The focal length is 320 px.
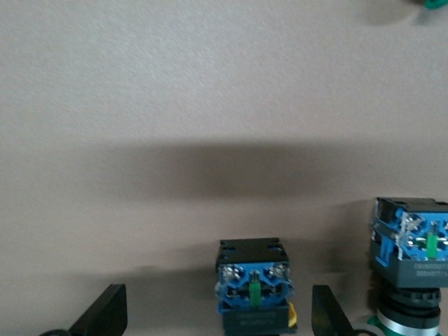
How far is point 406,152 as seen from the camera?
16.5cm

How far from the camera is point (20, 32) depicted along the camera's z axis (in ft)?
0.50

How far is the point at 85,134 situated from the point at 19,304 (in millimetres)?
102

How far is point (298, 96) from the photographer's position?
0.521 ft

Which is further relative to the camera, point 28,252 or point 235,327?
point 28,252

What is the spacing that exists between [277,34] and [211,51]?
0.110 feet

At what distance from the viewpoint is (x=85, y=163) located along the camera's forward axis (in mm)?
163

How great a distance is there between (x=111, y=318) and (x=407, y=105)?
176mm

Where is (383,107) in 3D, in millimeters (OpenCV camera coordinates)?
(83, -32, 161)

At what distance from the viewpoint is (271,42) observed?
154 mm

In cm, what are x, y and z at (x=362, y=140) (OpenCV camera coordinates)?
(7.3, -1.5, 16.4)

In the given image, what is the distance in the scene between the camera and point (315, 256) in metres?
0.17

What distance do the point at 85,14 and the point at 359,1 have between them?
0.430 ft

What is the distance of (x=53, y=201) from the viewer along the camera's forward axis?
0.544 feet

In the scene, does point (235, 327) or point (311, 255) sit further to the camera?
point (311, 255)

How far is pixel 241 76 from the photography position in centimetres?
15.7

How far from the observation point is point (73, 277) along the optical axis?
17.4cm

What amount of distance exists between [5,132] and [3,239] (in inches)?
2.22

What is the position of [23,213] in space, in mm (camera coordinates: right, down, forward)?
(-103, 24, 167)

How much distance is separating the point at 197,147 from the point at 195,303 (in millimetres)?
89
